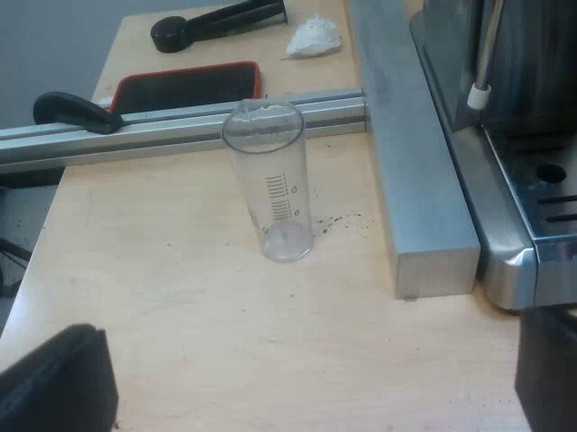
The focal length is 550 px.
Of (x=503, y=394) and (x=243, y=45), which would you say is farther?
(x=243, y=45)

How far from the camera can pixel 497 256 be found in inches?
12.76

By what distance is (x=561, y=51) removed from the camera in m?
0.356

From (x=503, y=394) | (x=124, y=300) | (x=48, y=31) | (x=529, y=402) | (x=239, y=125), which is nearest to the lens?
(x=529, y=402)

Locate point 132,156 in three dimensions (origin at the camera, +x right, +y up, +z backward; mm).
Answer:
(-148, 67, -498)

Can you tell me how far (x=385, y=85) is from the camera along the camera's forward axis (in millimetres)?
451

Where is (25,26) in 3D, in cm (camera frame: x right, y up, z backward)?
(-58.4, 44.1, -119.1)

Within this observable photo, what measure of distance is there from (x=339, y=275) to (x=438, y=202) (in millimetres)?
85

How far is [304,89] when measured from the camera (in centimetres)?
53.8

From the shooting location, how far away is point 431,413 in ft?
1.037

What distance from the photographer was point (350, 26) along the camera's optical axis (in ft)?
1.854

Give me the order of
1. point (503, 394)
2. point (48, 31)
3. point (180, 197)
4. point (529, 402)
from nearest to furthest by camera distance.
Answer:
point (529, 402) → point (503, 394) → point (180, 197) → point (48, 31)

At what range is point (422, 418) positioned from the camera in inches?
12.39

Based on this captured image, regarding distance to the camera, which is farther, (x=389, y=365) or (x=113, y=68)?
(x=113, y=68)

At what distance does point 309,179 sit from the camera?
45.6 cm

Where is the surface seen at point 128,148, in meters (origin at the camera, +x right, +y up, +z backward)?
(-0.151, 0.073, -0.495)

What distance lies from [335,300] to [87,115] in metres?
0.278

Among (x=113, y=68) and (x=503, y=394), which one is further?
(x=113, y=68)

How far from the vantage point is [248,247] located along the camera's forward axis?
1.361 feet

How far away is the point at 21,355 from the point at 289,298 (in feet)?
0.612

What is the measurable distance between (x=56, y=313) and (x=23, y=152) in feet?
0.584

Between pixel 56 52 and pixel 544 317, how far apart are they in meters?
1.337
